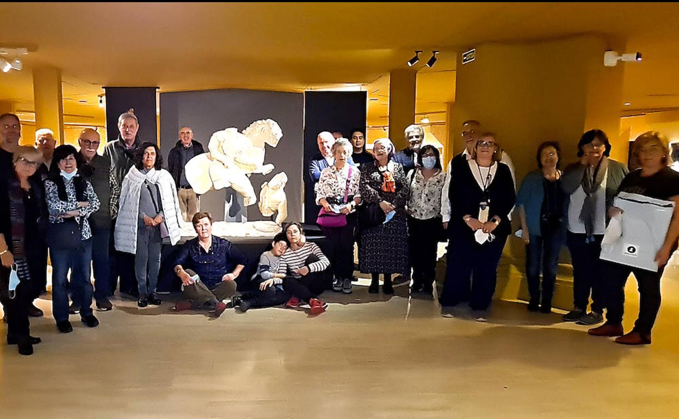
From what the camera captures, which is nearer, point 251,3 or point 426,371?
point 251,3

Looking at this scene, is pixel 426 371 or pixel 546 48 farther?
pixel 546 48

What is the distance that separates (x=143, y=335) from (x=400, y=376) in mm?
1728

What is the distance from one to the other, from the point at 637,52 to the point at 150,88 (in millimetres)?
4625

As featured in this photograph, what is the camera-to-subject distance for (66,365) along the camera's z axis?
9.41 feet

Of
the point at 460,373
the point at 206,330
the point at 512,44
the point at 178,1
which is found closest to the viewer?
the point at 178,1

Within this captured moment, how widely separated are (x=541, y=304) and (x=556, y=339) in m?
0.66

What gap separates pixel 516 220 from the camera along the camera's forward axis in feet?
14.2

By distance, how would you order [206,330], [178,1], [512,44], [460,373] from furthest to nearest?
[512,44], [206,330], [460,373], [178,1]

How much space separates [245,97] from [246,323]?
9.96ft

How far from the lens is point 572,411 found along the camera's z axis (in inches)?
95.2

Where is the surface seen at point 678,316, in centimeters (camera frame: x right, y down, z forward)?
(269, 85, 409)

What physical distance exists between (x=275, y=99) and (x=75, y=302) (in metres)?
3.11

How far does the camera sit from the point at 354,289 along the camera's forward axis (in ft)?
15.4

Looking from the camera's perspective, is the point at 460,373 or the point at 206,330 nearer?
the point at 460,373

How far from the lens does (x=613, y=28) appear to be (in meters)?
3.68

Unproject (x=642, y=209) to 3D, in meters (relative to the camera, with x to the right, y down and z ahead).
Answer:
(1.82, 0.00, 3.10)

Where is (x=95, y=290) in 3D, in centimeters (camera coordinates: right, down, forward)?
(-191, 63, 402)

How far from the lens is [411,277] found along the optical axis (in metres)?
5.00

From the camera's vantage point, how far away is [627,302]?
442cm

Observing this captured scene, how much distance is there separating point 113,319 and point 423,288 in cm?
250

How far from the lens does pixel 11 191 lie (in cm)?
287

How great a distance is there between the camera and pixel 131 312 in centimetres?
392
